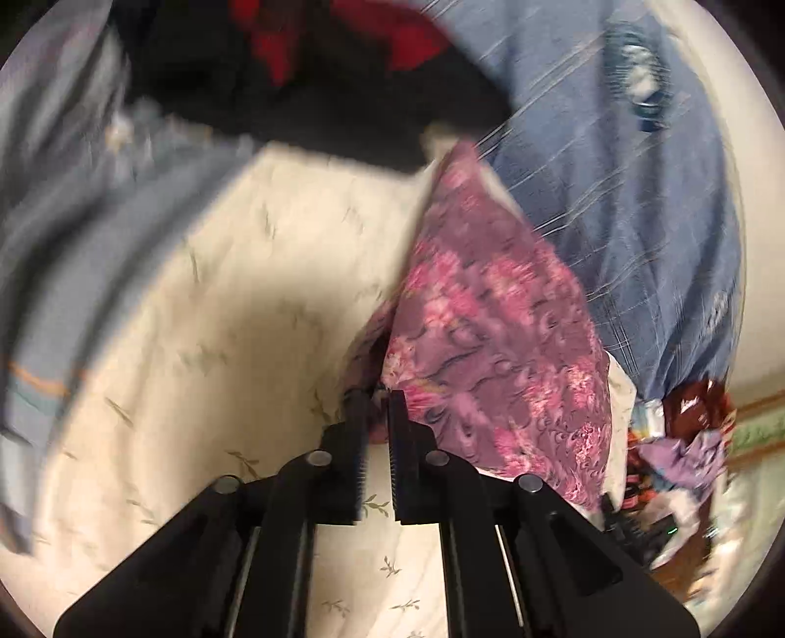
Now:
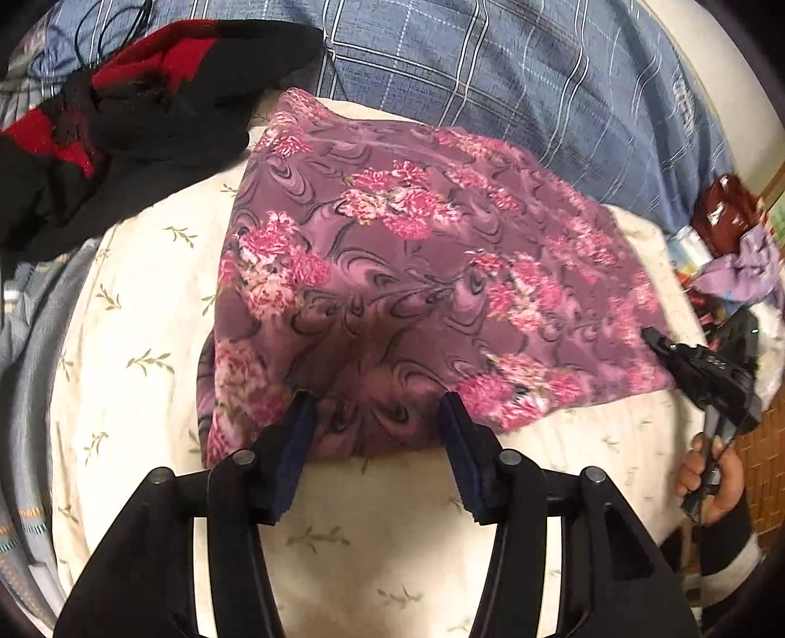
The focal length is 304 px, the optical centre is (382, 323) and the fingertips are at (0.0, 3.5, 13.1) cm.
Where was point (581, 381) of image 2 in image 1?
[547, 465]
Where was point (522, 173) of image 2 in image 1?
[572, 307]
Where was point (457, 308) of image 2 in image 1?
[514, 382]
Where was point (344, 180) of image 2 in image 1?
[490, 257]
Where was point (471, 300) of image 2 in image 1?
[522, 381]
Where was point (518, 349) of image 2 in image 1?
[524, 425]
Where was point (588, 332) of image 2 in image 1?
[559, 436]
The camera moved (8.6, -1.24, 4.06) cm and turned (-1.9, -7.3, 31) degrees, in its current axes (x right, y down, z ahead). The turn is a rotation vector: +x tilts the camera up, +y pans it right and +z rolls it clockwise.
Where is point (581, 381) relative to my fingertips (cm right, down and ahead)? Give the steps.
In image 1: (547, 465)
Lens distortion: too large to triangulate
Depth ≈ 15.9 cm
Right of the camera ≈ 12.6 cm
Down from the camera ≈ 3.6 cm
From the fingertips = (right, down, depth) - fingertips = (12.6, 3.6, 15.9) - (0.0, 3.5, 13.1) = (12.6, 0.1, 2.8) cm
If I closed now, would that point be between the fingertips? no
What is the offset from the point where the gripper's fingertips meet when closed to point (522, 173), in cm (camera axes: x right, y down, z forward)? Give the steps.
In image 1: (572, 307)
Lens distortion: too large to triangulate
Depth ≈ 23.9 cm
Right of the camera ≈ 13.2 cm
Down from the camera ≈ -14.1 cm
From the fingertips = (right, down, depth) - fingertips = (13.2, -14.1, 23.9) - (0.0, 3.5, 13.1) = (13.2, -17.6, 10.8) cm
If I closed now, would that point be between the fingertips? no
